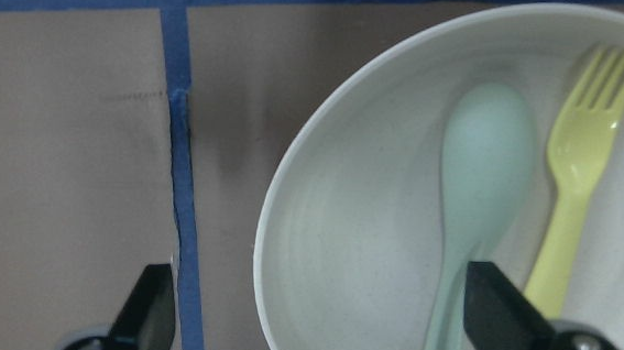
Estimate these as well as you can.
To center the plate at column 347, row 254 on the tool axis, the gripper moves 1.6 centimetres right and 2.1 centimetres down.
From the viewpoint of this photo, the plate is 23.0 centimetres away.
